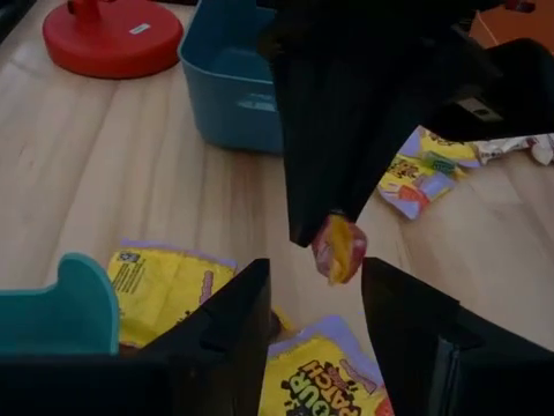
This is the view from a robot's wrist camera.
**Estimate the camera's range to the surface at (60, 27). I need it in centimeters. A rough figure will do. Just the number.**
39

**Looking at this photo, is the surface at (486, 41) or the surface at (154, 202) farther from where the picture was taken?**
surface at (486, 41)

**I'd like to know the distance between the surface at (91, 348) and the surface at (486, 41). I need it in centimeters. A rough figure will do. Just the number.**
55

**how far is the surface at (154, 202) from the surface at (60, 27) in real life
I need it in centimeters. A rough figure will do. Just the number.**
25

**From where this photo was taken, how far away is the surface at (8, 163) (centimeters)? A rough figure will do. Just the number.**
29

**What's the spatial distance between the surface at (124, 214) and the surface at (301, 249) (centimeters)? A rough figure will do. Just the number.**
13

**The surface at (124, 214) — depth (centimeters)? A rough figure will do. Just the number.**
28

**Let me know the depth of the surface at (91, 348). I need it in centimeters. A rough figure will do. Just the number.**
20

